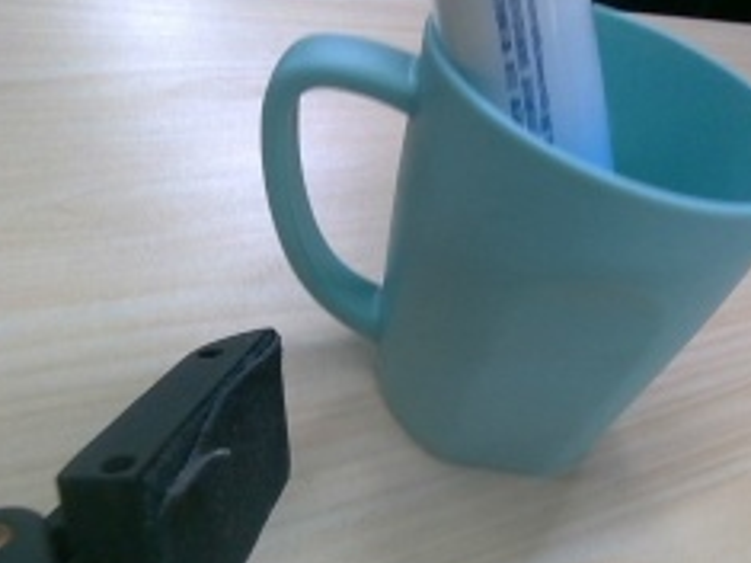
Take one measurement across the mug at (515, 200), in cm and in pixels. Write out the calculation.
Actual size ~ 10.1 cm
Edge pixels: (336, 35), (680, 351)
Apparent size = sqrt((680 - 336)**2 + (351 - 35)**2) = 467 px
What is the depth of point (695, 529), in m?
0.199
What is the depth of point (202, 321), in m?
0.197
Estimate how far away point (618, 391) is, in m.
0.164
